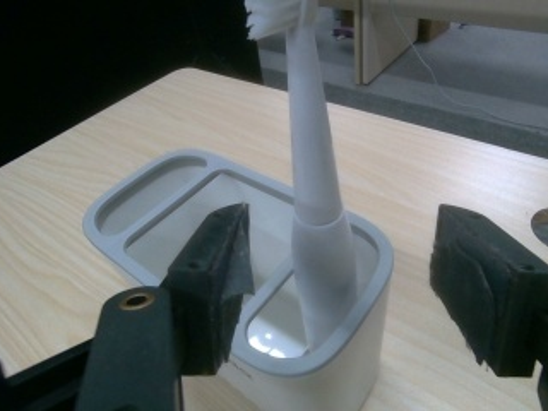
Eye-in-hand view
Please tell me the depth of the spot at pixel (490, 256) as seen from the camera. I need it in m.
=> Approximately 0.071 metres.
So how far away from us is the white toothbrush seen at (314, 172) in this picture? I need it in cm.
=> I'd estimate 10.6 centimetres.
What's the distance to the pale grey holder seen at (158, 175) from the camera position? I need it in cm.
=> 21.5 centimetres or so.
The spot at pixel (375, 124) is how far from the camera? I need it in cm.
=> The depth is 39.5 centimetres.
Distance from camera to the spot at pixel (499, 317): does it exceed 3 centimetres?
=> Yes.
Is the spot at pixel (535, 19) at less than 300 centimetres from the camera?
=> Yes.
